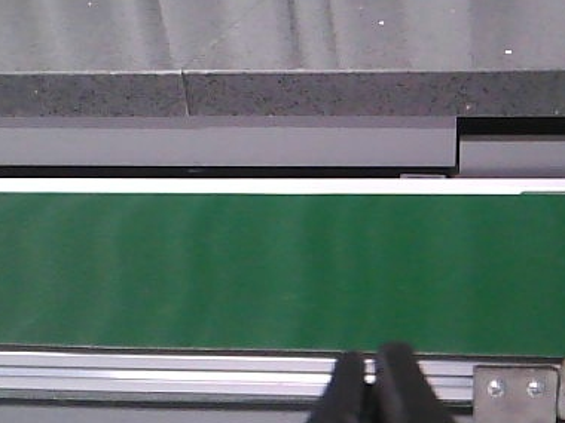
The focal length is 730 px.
To line up with the metal bracket, the gripper must shift right.
Counting only the direction the gripper points, the metal bracket is ahead of the jaw tips by 15.4cm.
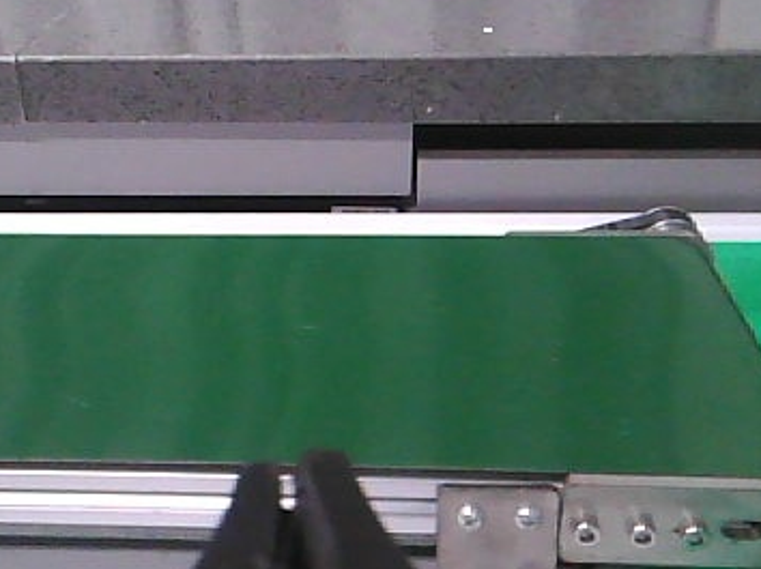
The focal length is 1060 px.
To line up with the metal bracket, the gripper must shift right.
Counting only the direction the gripper points, the metal bracket is ahead of the jaw tips by 15.4cm.
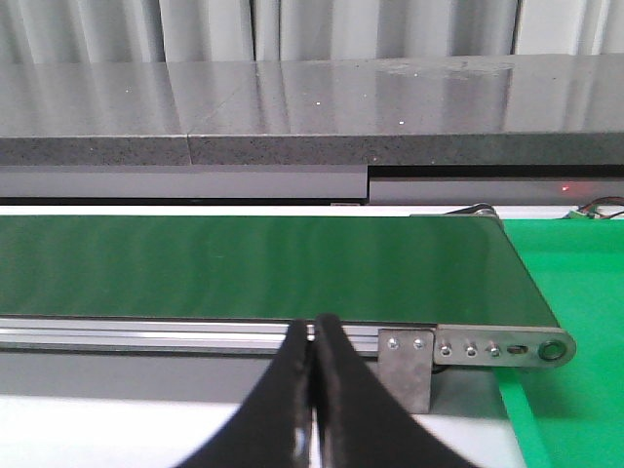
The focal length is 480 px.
To line up with the metal bracket, the gripper must shift right.
Counting only the direction the gripper points, the metal bracket is ahead of the jaw tips by 15.4cm.
